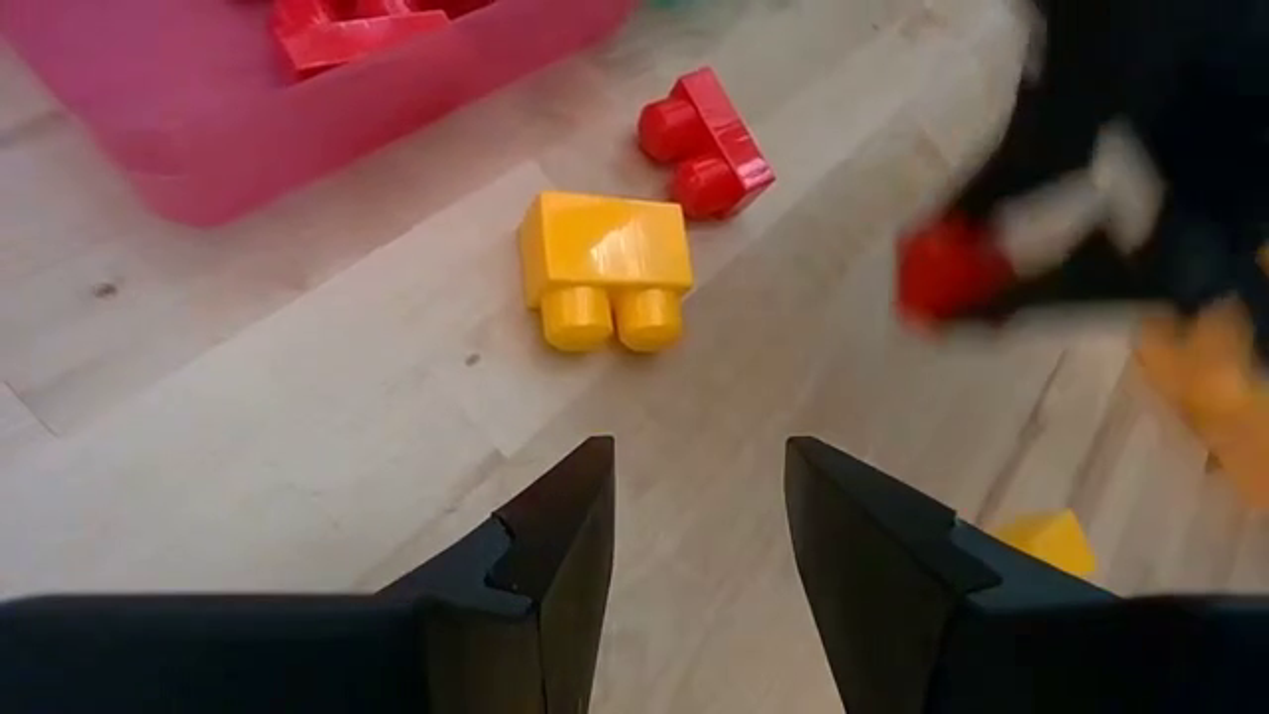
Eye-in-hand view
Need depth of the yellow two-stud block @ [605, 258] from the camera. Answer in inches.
10 in
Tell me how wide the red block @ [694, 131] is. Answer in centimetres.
4 cm
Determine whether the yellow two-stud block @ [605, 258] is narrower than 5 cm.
No
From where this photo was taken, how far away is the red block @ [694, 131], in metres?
0.30 m
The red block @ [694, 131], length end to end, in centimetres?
6 cm
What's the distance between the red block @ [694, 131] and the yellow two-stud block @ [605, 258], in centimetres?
9 cm
